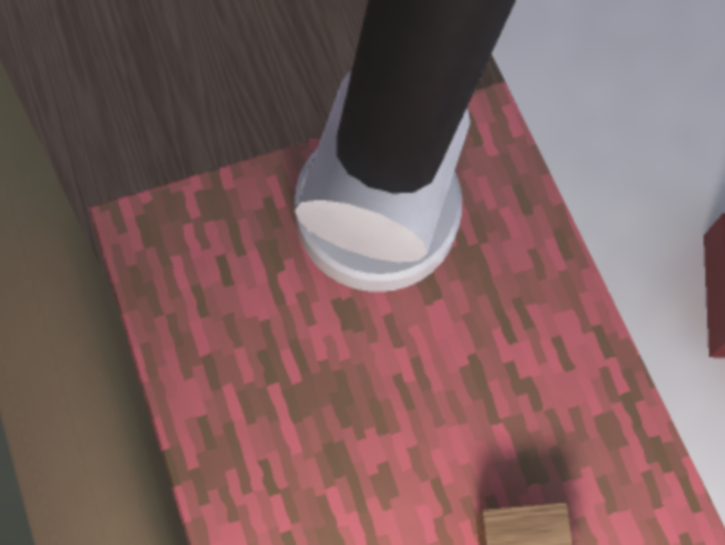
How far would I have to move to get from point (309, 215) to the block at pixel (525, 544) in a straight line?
26.7 cm
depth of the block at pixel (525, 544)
91.4 cm
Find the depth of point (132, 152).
183.3 cm
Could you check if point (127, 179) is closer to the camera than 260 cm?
yes
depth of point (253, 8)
190.6 cm
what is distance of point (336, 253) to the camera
97.9 cm
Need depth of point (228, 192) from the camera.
102.7 cm
